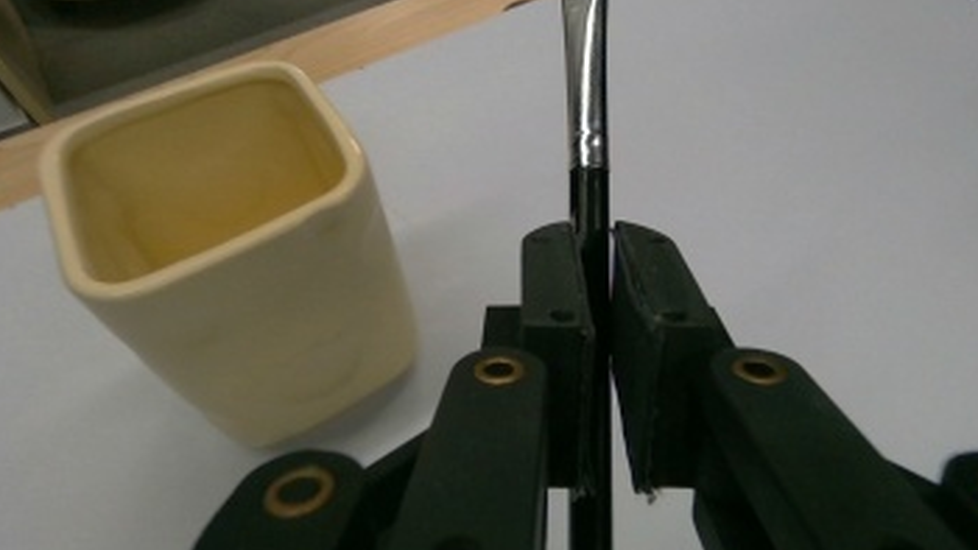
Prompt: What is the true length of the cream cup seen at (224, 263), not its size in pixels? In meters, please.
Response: 0.130 m

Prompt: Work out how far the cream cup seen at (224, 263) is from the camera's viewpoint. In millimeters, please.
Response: 155 mm

